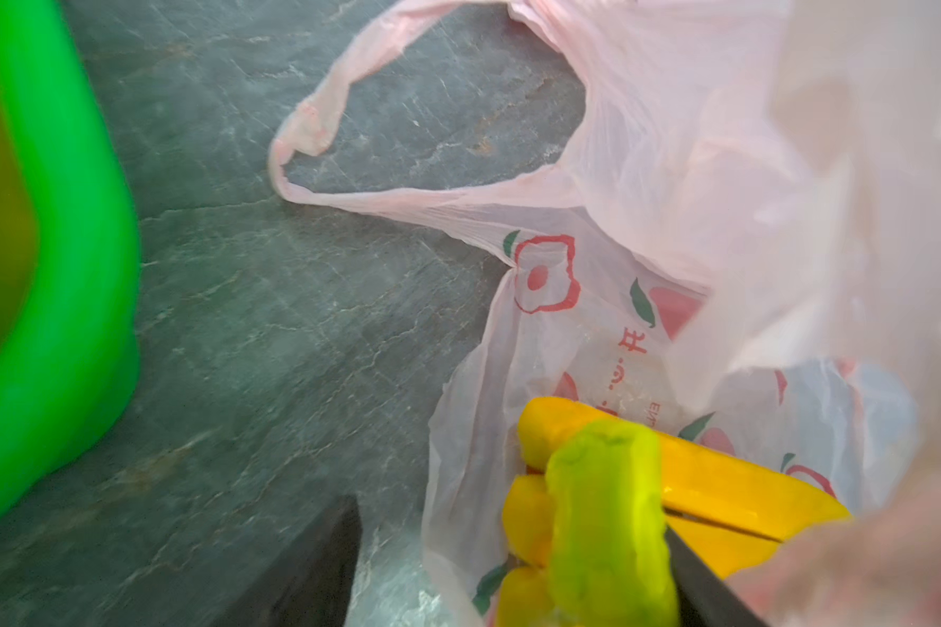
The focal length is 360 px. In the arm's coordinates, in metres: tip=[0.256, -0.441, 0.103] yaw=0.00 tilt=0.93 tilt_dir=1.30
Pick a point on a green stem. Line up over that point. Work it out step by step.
Green stem: pixel (604, 507)
Spot straight below the gripper: (419, 500)
Offset right in the image ≈ 0.014 m
Offset up in the image ≈ 0.003 m
Image right, in the arm's axes = (cos(yaw), sin(yaw)) = (cos(0.00), sin(0.00)) = (1.000, 0.000)
Image up, in the arm's axes = (-sin(yaw), cos(yaw)) = (0.000, 1.000)
Move = offset right · image right + offset up · image up = 0.014 · (1.000, 0.000) + 0.003 · (0.000, 1.000) = (0.014, 0.003) m
Target = tip + move = (0.256, -0.441) + (0.014, 0.003) = (0.270, -0.438) m
Distance to move = √(0.014² + 0.003²) = 0.014 m
Lined up before moving (within 0.02 m)? 0.014 < 0.02, so yes
